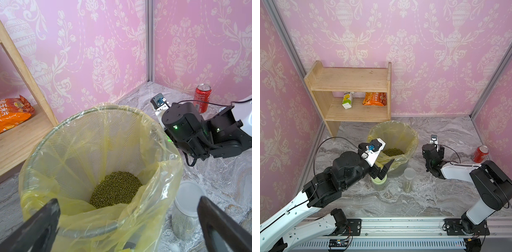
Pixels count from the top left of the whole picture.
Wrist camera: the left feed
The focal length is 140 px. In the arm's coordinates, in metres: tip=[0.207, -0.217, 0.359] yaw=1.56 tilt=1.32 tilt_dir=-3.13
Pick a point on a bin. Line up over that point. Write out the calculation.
Bin: pixel (94, 135)
Going straight down, the gripper lands at: (139, 245)
Error right in the picture ≈ -0.100 m
Error up in the picture ≈ 0.210 m
Picture right, in the arm's axes = (cos(yaw), sin(yaw)) = (cos(1.56), sin(1.56)) = (0.011, 1.000)
Picture up, in the arm's axes = (-sin(yaw), cos(yaw)) = (-1.000, 0.011)
Move = error right · picture right + error up · picture up = -0.100 · (0.011, 1.000) + 0.210 · (-1.000, 0.011) = (-0.211, -0.098) m
New position = tip + move = (0.207, -0.217) + (-0.211, -0.098) = (-0.004, -0.315) m
Length of the move = √((-0.211)² + (-0.098)²) = 0.233 m
Lined up to begin with (within 0.02 m)? 0.233 ≥ 0.02, so no
